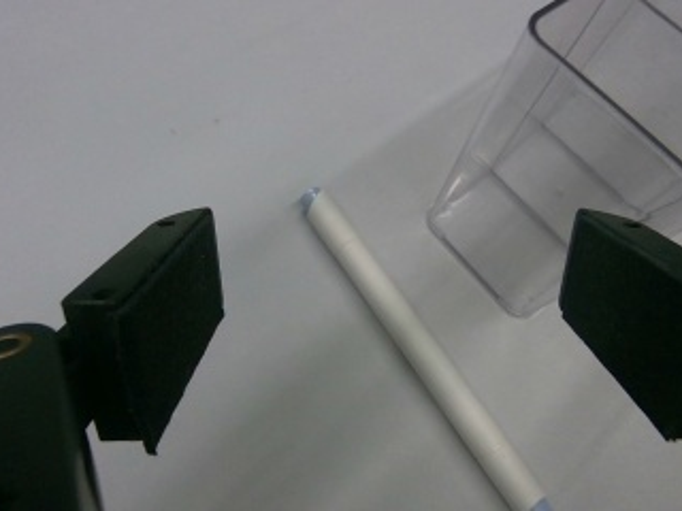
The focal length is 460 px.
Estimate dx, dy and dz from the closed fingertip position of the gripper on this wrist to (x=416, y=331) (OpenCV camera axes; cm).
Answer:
(1.4, 2.6, 6.0)

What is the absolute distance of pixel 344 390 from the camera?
0.567 feet

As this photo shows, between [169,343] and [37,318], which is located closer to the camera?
[169,343]

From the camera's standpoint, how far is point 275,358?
17.6 centimetres

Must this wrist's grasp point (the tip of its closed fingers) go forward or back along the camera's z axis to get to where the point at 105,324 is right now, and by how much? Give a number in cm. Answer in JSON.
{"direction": "back", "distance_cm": 4.2}

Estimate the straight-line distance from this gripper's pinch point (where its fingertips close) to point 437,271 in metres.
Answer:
0.087

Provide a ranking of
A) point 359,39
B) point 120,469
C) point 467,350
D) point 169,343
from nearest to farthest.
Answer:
point 169,343 < point 120,469 < point 467,350 < point 359,39

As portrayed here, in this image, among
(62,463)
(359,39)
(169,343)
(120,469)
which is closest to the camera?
(62,463)

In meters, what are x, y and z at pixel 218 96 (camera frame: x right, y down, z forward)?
(-0.057, -0.075, 0.220)

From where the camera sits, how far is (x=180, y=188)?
0.200m

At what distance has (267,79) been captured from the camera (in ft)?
0.739

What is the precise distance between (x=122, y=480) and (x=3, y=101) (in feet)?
0.566

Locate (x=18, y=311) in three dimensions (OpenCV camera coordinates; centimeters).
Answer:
(-12.0, 2.1, 17.7)

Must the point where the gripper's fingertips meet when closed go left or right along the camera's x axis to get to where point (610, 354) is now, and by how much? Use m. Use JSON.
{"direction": "right", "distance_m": 0.040}

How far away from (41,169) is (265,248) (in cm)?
10.1

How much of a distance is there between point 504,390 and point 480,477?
33 mm

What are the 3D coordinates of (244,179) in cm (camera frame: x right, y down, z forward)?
(-4.2, -3.3, 20.4)

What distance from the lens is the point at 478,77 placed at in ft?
0.772

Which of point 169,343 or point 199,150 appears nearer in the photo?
point 169,343

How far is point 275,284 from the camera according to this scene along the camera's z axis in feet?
0.613

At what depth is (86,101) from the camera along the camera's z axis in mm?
214

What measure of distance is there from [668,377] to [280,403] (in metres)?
0.126

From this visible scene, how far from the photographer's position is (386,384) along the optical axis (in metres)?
0.175

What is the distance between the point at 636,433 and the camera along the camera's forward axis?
17.3 centimetres

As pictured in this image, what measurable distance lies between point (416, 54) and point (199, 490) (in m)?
0.219

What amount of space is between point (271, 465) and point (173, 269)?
0.105 meters

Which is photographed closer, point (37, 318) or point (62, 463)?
point (62, 463)
